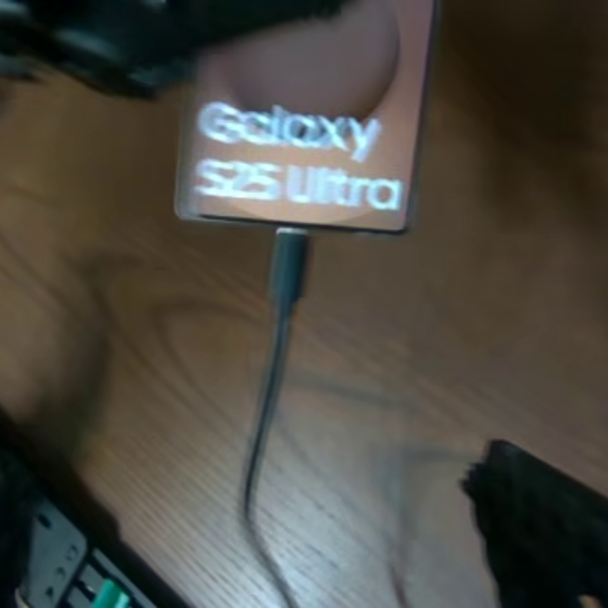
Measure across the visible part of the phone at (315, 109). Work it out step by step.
Actual size ≈ 7.6 cm
Endpoints: (192, 101), (421, 117)
Apparent size = √((421 − 192)² + (117 − 101)²) = 230 px
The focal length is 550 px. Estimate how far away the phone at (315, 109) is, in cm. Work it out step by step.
Depth = focal length × actual size ÷ apparent size = 550 × 7.6 ÷ 230 = 18.2 cm
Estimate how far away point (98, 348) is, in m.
0.470
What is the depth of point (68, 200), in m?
0.527
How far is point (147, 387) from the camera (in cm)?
44.0
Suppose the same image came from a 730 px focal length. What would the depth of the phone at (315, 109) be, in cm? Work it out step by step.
Depth = focal length × actual size ÷ apparent size = 730 × 7.6 ÷ 230 = 24.1 cm
